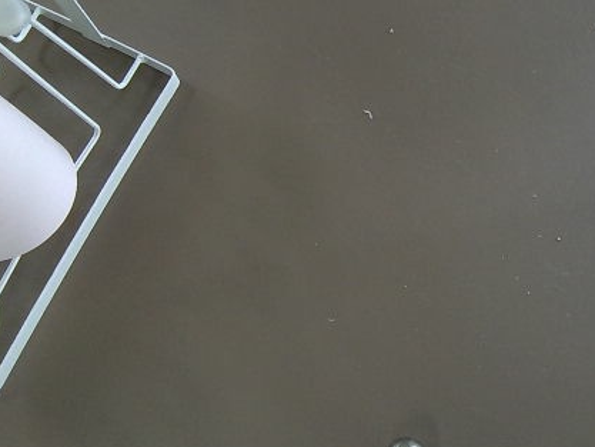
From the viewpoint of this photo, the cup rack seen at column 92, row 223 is 43 cm away.
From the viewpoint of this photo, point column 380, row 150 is 44 cm away.
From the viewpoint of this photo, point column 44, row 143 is 34 cm away.
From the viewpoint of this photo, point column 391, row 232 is 43 cm away.
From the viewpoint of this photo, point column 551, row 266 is 42 cm away.
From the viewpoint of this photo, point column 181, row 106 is 45 cm away.
